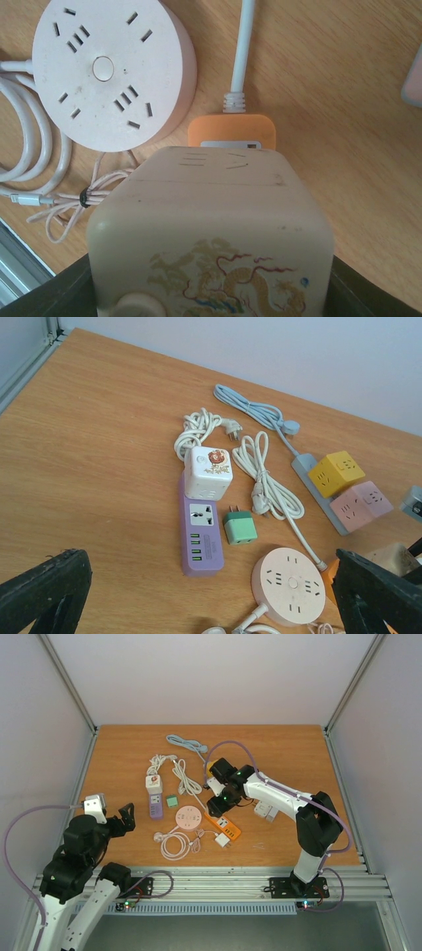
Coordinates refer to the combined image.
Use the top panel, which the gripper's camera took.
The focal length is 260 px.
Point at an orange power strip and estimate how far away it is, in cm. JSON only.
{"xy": [231, 130], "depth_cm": 14.1}
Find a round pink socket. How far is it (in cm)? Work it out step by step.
Pixel: (109, 66)
Opposite edges: (33, 76), (196, 76)
Apparent span = 196 - 33 = 163 px
True span: about 10.3 cm
Depth = focal length * true span / apparent span = 260 * 10.3 / 163 = 16.4 cm
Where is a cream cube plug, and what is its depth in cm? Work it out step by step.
Pixel: (211, 231)
Opposite edges: (87, 231), (331, 231)
Apparent span = 331 - 87 = 244 px
True span: about 6.0 cm
Depth = focal length * true span / apparent span = 260 * 6.0 / 244 = 6.4 cm
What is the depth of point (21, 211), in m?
0.23
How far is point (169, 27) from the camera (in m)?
0.14
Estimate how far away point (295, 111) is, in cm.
16.0
